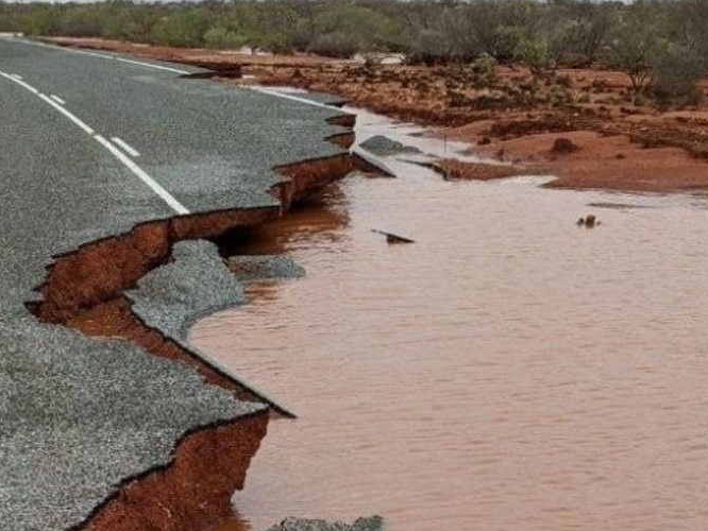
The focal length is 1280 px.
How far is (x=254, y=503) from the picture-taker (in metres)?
6.61

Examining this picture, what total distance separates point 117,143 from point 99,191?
4159 mm

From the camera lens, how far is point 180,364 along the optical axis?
25.1 feet

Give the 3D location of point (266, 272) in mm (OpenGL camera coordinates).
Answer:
(-795, -63, -11611)

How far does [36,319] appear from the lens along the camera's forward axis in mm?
8505

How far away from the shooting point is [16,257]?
10.1m

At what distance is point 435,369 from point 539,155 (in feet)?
41.3

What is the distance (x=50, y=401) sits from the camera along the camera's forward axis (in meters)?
6.82

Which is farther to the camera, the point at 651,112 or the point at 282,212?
the point at 651,112

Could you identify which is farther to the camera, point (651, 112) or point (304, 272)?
point (651, 112)

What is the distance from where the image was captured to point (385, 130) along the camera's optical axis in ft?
84.7

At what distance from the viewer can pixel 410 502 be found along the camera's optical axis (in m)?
6.69

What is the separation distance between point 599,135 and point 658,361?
45.0 feet

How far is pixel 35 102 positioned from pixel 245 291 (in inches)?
510

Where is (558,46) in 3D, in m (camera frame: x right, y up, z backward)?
(7.38, 7.93, -46.87)

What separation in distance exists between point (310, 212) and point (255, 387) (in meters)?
6.92

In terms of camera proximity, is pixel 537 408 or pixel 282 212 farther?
pixel 282 212

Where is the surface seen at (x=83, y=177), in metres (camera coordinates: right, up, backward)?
(-2.95, 0.96, -13.93)

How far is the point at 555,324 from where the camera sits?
1031cm

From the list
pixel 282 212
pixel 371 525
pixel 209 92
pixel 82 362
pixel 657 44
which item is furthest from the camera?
pixel 657 44

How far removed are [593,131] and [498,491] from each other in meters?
17.1

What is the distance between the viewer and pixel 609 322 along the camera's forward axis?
1036 centimetres

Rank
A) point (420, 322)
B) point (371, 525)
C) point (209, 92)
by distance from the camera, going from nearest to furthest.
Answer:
1. point (371, 525)
2. point (420, 322)
3. point (209, 92)
